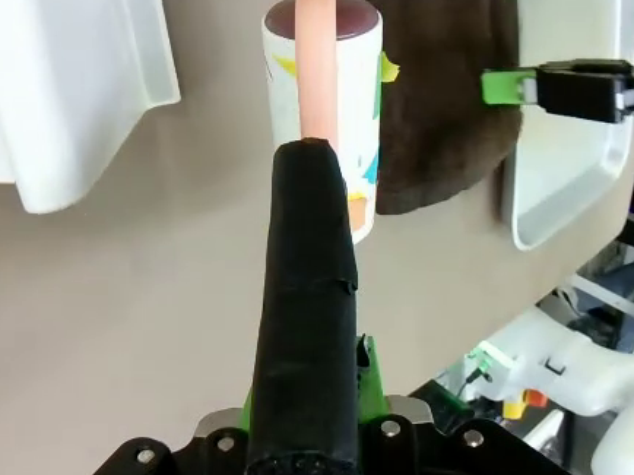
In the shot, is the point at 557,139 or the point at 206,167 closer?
the point at 206,167

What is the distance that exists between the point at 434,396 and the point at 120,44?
2.415 feet

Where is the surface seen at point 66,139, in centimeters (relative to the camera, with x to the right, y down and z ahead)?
(-8.3, -3.3, 15.9)

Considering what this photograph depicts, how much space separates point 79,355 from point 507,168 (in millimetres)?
406

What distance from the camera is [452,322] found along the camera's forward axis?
54.2cm

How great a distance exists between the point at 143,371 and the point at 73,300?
0.076 meters

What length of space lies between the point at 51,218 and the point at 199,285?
0.107 meters

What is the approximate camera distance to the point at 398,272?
1.468 ft

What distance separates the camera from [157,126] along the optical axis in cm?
27.1

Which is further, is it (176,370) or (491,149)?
(491,149)

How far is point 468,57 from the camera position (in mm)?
368

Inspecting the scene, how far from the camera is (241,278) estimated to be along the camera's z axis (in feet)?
1.136

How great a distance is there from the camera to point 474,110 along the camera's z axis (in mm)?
387

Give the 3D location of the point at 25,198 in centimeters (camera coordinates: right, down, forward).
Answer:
(-9.9, -1.4, 16.1)

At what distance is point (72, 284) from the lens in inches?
10.72

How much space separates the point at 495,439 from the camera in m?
0.104
